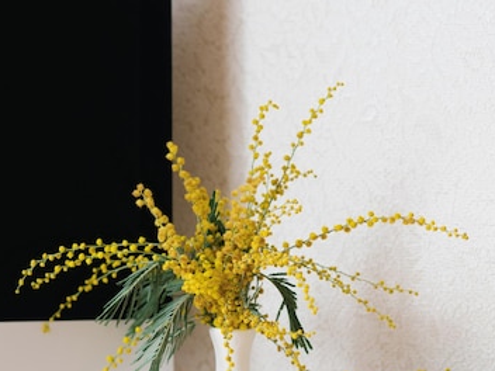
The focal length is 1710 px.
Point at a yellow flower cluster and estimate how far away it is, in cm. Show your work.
Position in the image: (225, 260)
Edge pixels: (18, 290), (466, 235)
Apparent size = sqrt((466 - 18)**2 + (290 - 235)**2) = 451 px
Physical size ~ 42.8 cm
Distance = focal length * physical size / apparent size = 1710 * 42.8 / 451 = 162.3 cm
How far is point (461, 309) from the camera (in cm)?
165.3
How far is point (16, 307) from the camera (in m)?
1.676
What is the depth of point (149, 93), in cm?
172.7
